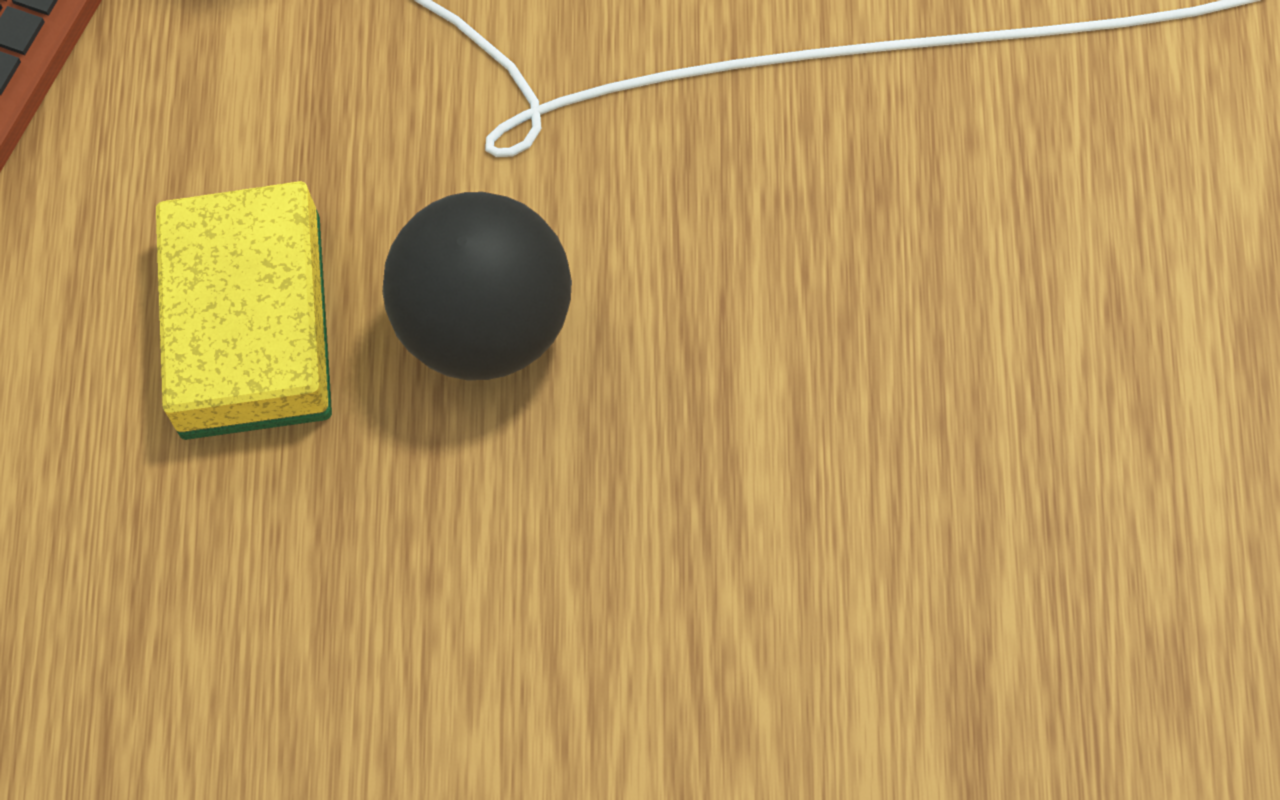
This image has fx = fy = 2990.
Tell me the distance from the camera to the sponge at (242, 311). about 1068 millimeters
What's the distance to the ball at (477, 286) from the camera position? about 1020 millimeters
In the actual world, pixel (262, 341) is how far from pixel (665, 208)? about 156 millimeters
